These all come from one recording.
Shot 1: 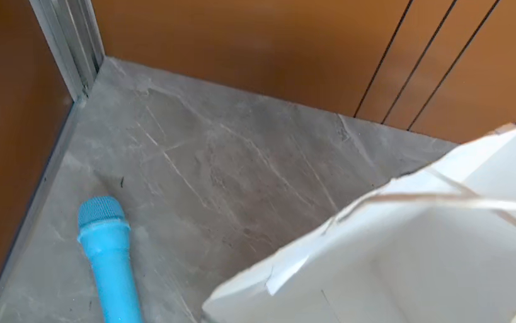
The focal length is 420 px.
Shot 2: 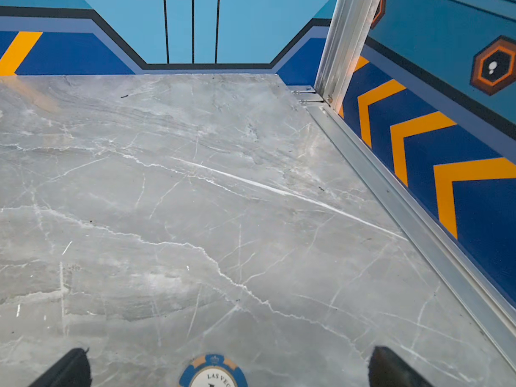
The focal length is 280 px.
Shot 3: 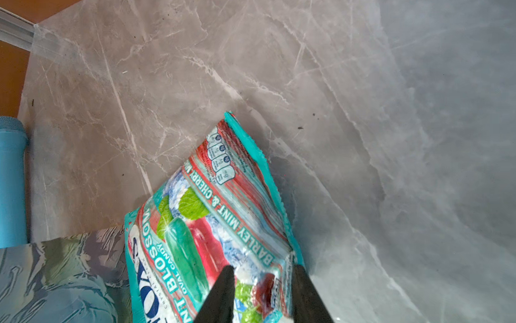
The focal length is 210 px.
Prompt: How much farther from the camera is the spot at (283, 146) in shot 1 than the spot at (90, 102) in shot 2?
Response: 18.6 centimetres.

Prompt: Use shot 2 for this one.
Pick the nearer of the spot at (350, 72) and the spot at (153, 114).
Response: The spot at (153, 114).

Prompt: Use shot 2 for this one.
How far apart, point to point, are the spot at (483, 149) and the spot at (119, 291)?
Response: 35.6 centimetres.

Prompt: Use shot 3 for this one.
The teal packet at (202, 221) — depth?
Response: 12.8 centimetres.

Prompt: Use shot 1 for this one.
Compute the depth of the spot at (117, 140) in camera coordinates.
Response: 50.5 centimetres.

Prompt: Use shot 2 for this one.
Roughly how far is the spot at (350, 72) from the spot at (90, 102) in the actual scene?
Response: 39.0 centimetres.

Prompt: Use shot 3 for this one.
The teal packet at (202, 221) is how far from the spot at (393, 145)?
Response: 11.8 centimetres.

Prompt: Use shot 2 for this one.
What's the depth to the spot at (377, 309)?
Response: 21.0 centimetres.

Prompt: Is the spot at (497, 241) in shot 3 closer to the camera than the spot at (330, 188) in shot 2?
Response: Yes.

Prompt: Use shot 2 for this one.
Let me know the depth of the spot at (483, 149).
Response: 31.1 centimetres.

